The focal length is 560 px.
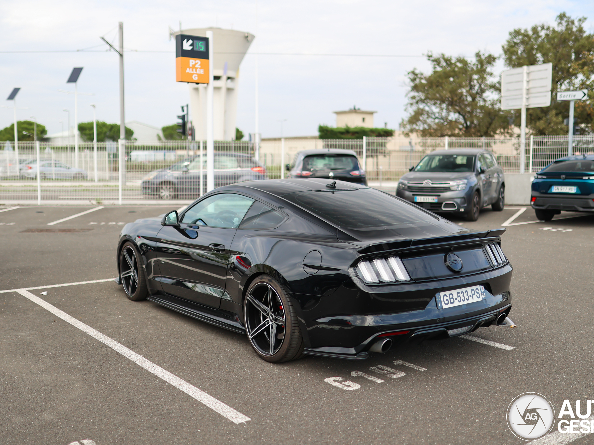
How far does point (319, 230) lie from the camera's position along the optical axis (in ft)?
13.4

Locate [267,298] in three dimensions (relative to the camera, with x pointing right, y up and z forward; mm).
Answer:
(-219, -558, 4136)

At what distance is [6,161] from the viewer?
21.4m

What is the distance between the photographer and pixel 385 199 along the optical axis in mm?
4965

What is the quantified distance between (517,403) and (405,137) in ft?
139

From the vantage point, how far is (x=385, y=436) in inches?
119

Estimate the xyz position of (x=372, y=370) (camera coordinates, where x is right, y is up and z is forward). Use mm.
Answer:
(535, -1055, 4034)

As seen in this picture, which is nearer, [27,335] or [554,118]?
[27,335]

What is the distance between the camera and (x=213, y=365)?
4106mm

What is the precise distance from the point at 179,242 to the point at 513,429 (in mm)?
3186

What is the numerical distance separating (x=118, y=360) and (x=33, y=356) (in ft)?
2.17

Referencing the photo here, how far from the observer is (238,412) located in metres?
3.31

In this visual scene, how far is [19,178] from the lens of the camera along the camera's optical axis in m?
19.7

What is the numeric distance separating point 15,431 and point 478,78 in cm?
4125

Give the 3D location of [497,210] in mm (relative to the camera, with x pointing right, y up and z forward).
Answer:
(5417, 332, 15301)

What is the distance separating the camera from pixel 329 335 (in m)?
3.71

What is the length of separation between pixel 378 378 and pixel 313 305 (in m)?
0.70

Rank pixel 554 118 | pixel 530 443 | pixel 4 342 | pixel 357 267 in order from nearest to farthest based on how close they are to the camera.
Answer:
pixel 530 443, pixel 357 267, pixel 4 342, pixel 554 118

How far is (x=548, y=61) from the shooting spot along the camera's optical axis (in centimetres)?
3878

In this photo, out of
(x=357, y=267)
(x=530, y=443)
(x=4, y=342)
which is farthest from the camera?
(x=4, y=342)

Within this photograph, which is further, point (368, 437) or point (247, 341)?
point (247, 341)

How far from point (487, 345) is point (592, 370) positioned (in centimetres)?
80

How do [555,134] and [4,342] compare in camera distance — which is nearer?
[4,342]
